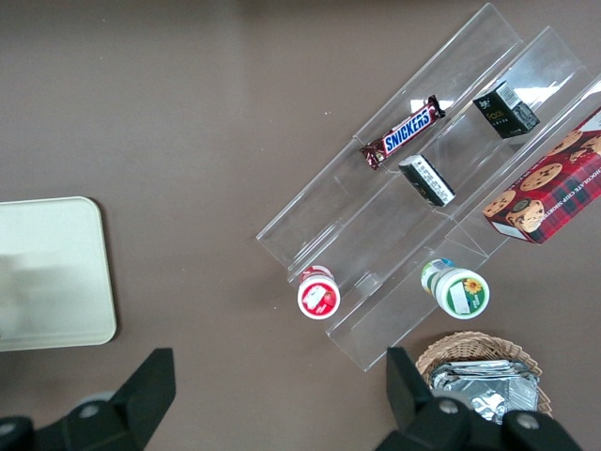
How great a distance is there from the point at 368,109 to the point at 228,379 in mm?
516

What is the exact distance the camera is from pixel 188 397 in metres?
0.66

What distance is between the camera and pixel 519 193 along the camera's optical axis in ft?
1.36

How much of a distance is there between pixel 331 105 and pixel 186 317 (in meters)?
0.43

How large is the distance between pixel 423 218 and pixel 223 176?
0.34 meters

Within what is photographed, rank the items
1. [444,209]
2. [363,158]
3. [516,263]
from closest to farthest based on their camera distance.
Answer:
1. [444,209]
2. [363,158]
3. [516,263]

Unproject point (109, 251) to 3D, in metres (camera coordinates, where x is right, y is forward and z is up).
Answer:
(-0.334, 0.635, -0.049)

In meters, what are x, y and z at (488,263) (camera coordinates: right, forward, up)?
(0.305, 0.626, -0.068)

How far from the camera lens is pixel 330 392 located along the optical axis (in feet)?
2.14

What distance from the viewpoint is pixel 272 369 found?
650 mm

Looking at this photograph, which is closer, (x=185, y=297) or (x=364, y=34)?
(x=364, y=34)

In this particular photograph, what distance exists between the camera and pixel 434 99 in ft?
1.71

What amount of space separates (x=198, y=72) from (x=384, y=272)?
440 millimetres

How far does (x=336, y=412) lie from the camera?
2.155 feet

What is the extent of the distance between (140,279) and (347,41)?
521mm

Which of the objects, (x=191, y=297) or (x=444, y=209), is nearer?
(x=444, y=209)

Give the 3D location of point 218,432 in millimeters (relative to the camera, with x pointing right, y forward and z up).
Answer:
(-156, 664, -372)

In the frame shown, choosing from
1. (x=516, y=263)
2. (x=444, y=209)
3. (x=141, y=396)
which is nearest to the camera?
(x=141, y=396)

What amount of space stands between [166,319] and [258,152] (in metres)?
0.33

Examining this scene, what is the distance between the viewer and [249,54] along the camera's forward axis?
596 millimetres

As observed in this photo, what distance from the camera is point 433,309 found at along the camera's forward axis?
0.58m

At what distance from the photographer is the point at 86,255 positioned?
2.084 feet
